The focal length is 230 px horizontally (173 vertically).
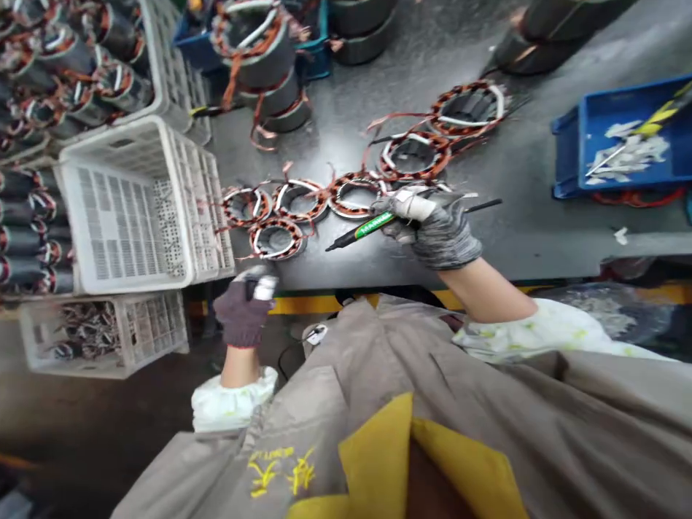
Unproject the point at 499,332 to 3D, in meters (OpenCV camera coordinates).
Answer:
(0.162, 0.106, 0.304)

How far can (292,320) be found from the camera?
1258 millimetres

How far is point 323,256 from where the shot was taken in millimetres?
542

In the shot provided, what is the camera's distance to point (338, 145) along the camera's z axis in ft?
1.752

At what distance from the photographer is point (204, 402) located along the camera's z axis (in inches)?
11.09

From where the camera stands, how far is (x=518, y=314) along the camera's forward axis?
0.300 m

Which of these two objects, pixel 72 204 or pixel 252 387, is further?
pixel 72 204

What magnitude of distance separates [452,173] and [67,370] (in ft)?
5.260

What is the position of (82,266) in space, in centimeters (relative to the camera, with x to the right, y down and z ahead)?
(-82.3, 3.1, 55.3)

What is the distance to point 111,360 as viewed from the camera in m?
0.813

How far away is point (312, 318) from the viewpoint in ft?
4.067

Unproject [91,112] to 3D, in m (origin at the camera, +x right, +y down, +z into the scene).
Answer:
(-0.679, -0.531, 0.477)

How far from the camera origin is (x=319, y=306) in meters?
1.244

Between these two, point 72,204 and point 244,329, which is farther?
point 72,204

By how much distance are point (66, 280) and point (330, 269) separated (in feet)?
2.794

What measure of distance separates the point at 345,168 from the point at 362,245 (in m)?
0.239

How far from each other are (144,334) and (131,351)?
90mm

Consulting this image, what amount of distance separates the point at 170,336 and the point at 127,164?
96.5 cm

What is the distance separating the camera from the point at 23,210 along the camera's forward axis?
1.622 feet

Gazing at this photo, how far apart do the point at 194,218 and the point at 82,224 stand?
16.10 inches
